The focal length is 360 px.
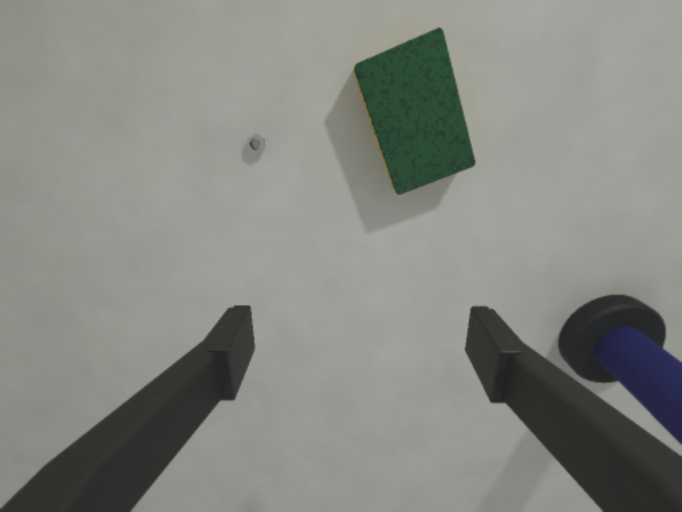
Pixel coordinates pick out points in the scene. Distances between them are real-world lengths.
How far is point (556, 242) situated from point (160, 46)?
355 millimetres

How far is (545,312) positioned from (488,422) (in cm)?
14.3

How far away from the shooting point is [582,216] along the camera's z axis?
1.030 feet

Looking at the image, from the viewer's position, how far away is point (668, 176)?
30.2 centimetres

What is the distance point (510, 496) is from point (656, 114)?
43.9 cm

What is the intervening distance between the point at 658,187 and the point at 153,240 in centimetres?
43.3

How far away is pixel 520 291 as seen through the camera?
341mm

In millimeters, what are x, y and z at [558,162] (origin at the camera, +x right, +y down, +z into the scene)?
(178, -77, 296)

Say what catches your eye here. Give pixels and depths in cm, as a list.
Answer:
- sponge (416, 111): 25.6 cm
- nut (251, 147): 28.3 cm

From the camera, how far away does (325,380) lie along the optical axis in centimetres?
37.7

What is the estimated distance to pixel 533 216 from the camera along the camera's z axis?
12.34 inches

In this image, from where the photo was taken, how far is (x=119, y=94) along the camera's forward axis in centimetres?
27.4

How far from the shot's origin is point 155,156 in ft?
0.955

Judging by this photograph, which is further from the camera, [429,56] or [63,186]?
[63,186]

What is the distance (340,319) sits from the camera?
0.350 m

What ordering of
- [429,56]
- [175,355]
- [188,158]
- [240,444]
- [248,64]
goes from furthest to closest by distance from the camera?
[240,444]
[175,355]
[188,158]
[248,64]
[429,56]

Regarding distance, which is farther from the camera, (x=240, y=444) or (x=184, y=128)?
(x=240, y=444)

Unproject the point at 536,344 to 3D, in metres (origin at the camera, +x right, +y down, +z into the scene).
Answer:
(0.195, 0.088, 0.363)
